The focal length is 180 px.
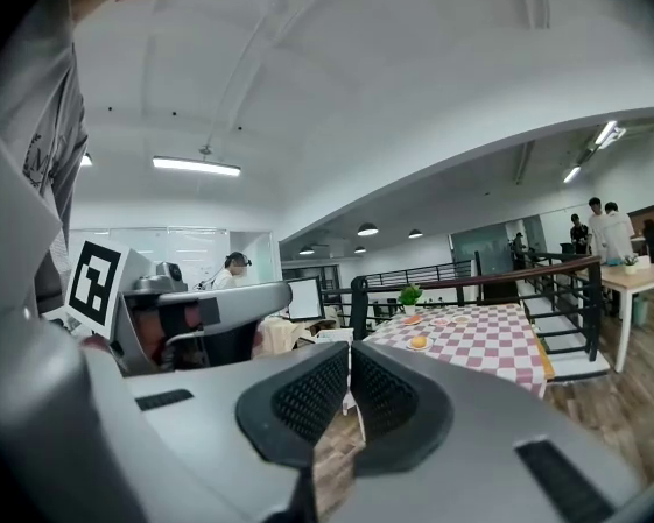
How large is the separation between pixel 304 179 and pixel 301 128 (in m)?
0.94

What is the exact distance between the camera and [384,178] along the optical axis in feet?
6.14

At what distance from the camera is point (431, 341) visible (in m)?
0.83

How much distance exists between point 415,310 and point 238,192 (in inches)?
152.29

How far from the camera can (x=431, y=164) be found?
1.43m

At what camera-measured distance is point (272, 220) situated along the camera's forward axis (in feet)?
12.71

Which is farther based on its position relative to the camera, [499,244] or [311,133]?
[499,244]

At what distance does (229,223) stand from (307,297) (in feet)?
8.42

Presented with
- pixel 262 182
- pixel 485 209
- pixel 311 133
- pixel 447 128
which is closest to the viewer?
pixel 447 128

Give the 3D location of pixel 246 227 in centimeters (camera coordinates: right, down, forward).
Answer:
(-167.9, -69.2, 350.7)

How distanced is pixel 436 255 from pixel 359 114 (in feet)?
21.00

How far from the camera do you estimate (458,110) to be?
1.11 meters

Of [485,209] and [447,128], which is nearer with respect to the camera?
[447,128]

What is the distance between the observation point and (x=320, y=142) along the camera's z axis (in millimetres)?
2776

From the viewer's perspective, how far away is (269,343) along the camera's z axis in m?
1.86

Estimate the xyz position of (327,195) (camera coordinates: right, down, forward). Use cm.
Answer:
(-1.2, -105.5, 268.8)

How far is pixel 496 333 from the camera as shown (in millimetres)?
667

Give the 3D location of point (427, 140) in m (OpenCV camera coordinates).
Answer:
(1.015, -1.276, 1.426)

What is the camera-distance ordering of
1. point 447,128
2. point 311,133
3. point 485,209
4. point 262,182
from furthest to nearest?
1. point 485,209
2. point 262,182
3. point 311,133
4. point 447,128

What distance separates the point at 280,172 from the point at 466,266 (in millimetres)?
7293

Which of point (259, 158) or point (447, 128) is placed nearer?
point (447, 128)

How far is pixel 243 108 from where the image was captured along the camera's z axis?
81.30 inches

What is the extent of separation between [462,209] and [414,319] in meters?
6.32
